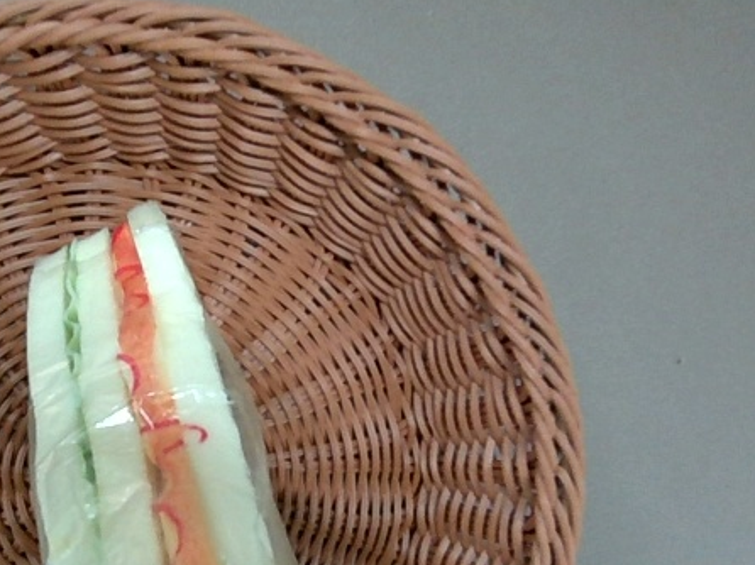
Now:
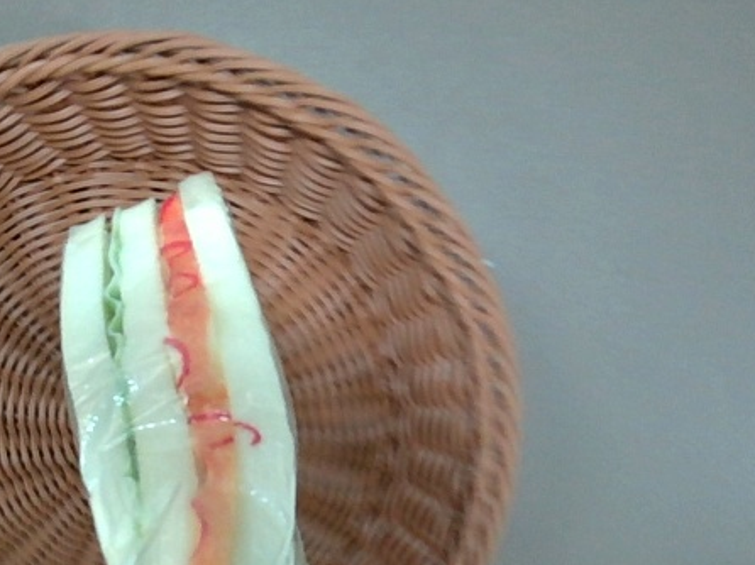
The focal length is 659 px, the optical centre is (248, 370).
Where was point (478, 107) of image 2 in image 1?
[531, 157]
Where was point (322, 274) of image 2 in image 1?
[348, 323]
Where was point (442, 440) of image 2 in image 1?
[478, 530]
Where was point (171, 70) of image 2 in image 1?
[212, 56]
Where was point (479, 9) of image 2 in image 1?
[541, 52]
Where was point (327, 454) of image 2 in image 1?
[334, 534]
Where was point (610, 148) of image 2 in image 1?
[665, 218]
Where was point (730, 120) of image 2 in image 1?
out of view
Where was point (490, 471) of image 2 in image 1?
out of view
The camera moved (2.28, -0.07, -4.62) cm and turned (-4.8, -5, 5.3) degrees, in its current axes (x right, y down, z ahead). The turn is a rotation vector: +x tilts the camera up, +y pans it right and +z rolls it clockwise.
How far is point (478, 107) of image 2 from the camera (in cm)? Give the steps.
Same point in image 1: (531, 157)
Lens distortion: small
With the camera's turn undone = (531, 157) rotated by (4.8, 5, -5.3) degrees = (587, 53)
Parallax in x = 587 - 478 = 109 px
Pixels from centre = 587 - 248 = 339 px
Depth = (focal length · move right - pixels from centre · move ahead) / parallax = (659 · 2.28 - 339 · (-4.62)) / 109 = (1502.52 - (-1566.18)) / 109 = 3068.7 / 109 = 28.2 cm
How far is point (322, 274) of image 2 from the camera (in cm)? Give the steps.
Same point in image 1: (348, 323)
Lens distortion: small
With the camera's turn undone = (348, 323) rotated by (4.8, 5, -5.3) degrees = (402, 254)
Parallax in x = 402 - 322 = 80 px
Pixels from centre = 402 - 248 = 154 px
Depth = (focal length · move right - pixels from centre · move ahead) / parallax = (659 · 2.28 - 154 · (-4.62)) / 80 = (1502.52 - (-711.48)) / 80 = 2214 / 80 = 27.7 cm
